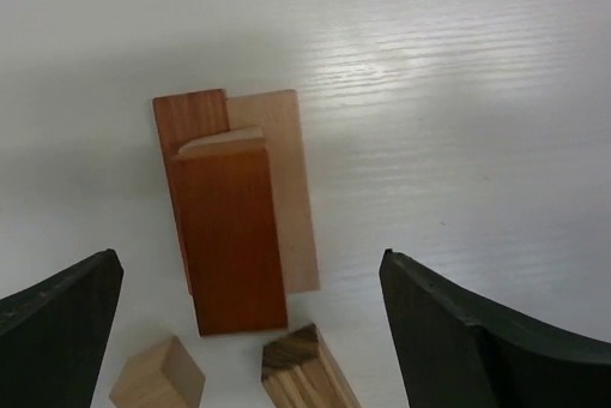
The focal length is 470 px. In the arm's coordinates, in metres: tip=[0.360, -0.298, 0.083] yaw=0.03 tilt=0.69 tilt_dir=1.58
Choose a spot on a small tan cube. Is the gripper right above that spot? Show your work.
Small tan cube: pixel (157, 394)
Going straight down, the gripper lands at: (248, 261)
Offset right in the picture ≈ -0.043 m
Offset up in the picture ≈ -0.076 m
Picture right, in the arm's axes = (cos(yaw), sin(yaw)) = (cos(0.03), sin(0.03)) = (1.000, 0.030)
Picture up, in the arm's axes = (-sin(yaw), cos(yaw)) = (-0.030, 1.000)
Move = offset right · picture right + offset up · picture up = -0.043 · (1.000, 0.030) + (-0.076) · (-0.030, 1.000) = (-0.041, -0.077) m
Goal = tip + move = (0.360, -0.298) + (-0.041, -0.077) = (0.319, -0.375) m
Distance to move = √((-0.041)² + (-0.077)²) = 0.087 m
Lined up (within 0.02 m)? 0.087 ≥ 0.02, so no
